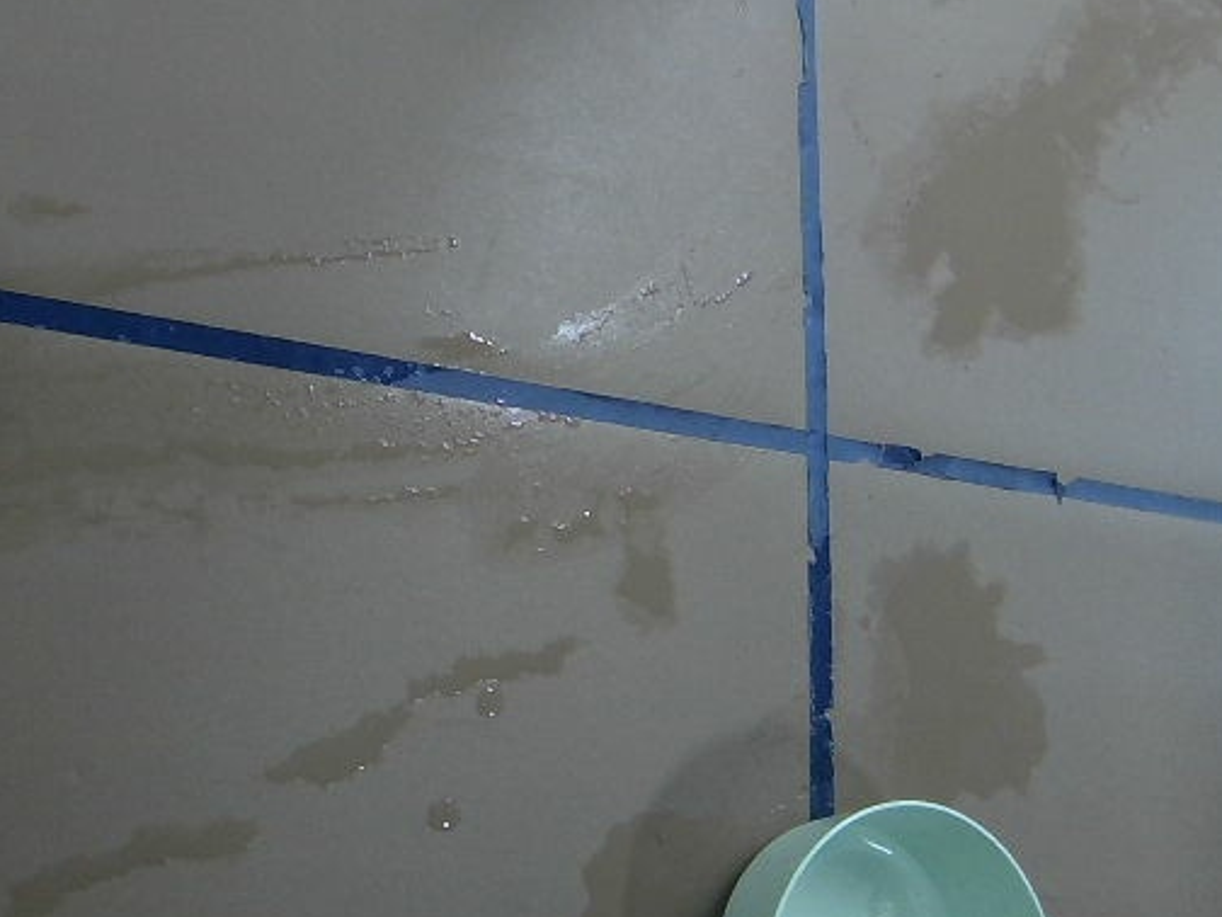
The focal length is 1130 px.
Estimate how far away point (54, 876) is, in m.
0.32
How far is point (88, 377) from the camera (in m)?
0.35
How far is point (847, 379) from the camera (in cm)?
45.9
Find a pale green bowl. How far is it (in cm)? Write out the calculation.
Pixel: (898, 876)
Edges: (743, 875), (1021, 875)
Size in the image = 1021 - 743 = 278 px
Actual size ≈ 9.5 cm
Depth = focal length * actual size / size in the image = 1130 * 9.5 / 278 = 38.6 cm
